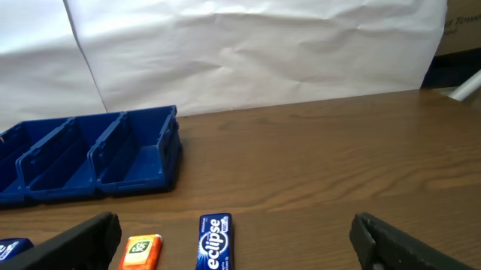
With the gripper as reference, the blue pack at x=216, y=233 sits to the left.
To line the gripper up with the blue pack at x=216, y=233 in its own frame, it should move 3 centimetres left and 15 centimetres down.
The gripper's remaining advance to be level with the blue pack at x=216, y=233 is 12 centimetres.
